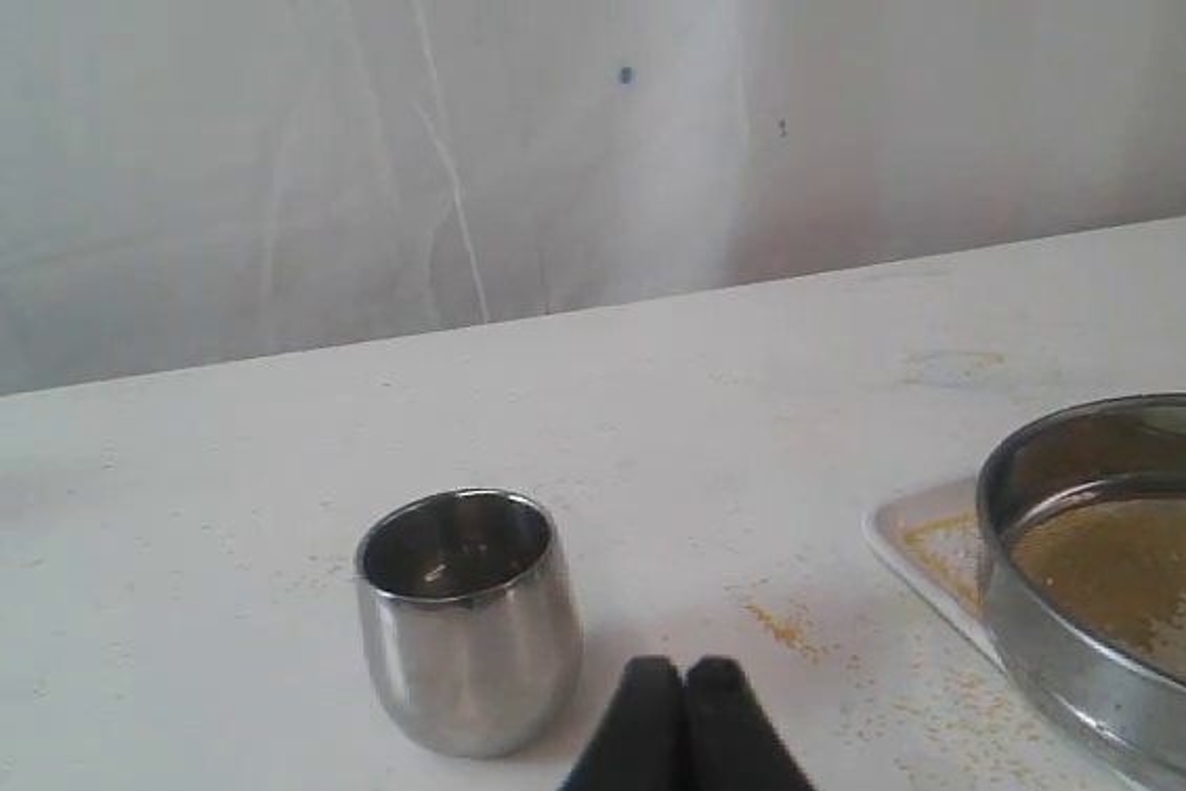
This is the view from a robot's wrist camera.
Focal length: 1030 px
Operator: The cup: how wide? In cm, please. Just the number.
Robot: 6.7
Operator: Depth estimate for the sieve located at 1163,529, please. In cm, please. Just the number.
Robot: 44.3
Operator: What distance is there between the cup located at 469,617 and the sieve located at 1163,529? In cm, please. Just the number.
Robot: 29.9
